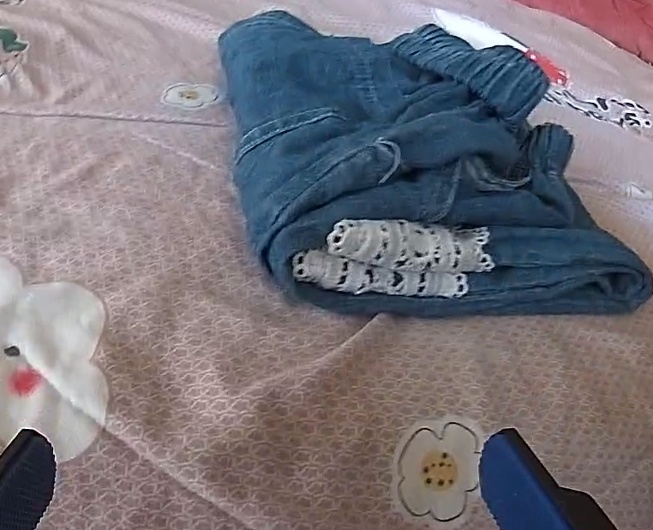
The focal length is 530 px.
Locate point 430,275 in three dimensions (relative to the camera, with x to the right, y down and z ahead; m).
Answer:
(0.038, 0.003, 0.188)

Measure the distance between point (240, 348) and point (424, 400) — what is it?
0.202ft

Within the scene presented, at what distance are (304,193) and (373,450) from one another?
0.083 metres

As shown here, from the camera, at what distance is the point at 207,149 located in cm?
24.1

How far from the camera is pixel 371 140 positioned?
0.572 feet

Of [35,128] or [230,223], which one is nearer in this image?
[230,223]

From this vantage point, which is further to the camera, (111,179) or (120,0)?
(120,0)

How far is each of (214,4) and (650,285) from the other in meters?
0.391

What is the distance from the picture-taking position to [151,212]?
198 mm

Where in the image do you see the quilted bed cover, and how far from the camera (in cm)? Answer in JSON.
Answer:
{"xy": [94, 176], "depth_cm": 20.8}

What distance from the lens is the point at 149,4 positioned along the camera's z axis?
379 millimetres

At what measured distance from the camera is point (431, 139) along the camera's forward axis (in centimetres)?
18.3

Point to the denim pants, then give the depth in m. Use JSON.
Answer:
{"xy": [403, 159], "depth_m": 0.177}

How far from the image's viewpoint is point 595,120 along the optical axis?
0.422m

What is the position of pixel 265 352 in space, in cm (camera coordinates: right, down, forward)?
(-1.9, 2.7, 16.3)

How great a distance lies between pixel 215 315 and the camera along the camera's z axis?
0.169 metres

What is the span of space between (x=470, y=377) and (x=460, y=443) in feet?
0.085

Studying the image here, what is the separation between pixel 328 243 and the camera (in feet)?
0.547

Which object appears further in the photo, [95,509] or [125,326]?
[125,326]
